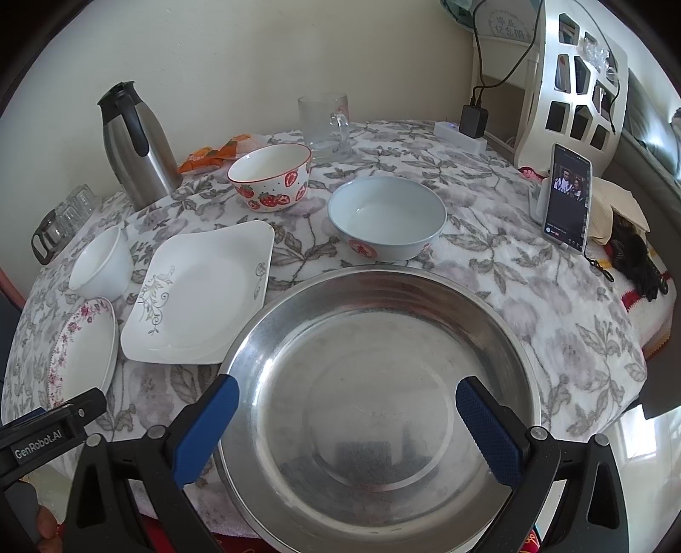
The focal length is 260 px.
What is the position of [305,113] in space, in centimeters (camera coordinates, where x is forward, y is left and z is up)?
(33.0, 6.2, 29.2)

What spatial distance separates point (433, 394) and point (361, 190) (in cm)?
21.4

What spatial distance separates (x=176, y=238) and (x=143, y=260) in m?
0.097

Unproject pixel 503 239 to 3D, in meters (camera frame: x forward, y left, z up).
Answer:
(0.276, -0.197, 0.076)

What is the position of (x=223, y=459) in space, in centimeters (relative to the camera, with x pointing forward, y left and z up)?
(13.6, 8.0, -10.5)

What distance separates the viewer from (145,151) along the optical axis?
0.284 meters

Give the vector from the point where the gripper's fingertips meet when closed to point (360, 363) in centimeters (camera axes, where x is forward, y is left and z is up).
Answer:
(7.5, -1.1, -1.4)

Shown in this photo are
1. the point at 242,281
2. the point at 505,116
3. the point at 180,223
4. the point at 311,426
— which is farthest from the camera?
the point at 505,116

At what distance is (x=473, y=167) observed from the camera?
14.88 inches

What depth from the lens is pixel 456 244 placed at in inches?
10.68

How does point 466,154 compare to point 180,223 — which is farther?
point 466,154

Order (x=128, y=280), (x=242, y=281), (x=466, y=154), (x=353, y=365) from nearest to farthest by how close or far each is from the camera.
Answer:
(x=353, y=365), (x=242, y=281), (x=128, y=280), (x=466, y=154)

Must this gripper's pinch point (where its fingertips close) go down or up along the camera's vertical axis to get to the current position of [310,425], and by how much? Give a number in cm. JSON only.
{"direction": "down", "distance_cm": 5.7}

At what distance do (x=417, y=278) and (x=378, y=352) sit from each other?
2.68 inches

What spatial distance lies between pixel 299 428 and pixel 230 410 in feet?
0.316

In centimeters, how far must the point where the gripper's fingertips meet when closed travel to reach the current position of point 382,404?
7.4

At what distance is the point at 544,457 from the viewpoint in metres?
0.049

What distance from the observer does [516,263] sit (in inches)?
9.99

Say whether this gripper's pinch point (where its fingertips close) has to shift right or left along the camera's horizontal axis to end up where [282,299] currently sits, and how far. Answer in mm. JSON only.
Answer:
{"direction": "left", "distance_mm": 51}

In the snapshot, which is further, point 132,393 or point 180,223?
point 180,223

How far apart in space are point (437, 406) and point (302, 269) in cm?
17.8

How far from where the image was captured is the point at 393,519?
0.133 metres

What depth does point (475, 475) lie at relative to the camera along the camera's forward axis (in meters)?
0.143

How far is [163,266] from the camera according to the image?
10.20 inches

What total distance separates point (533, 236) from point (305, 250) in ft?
0.952

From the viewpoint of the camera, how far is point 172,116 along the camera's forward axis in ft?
1.369

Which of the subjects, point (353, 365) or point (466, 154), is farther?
point (466, 154)
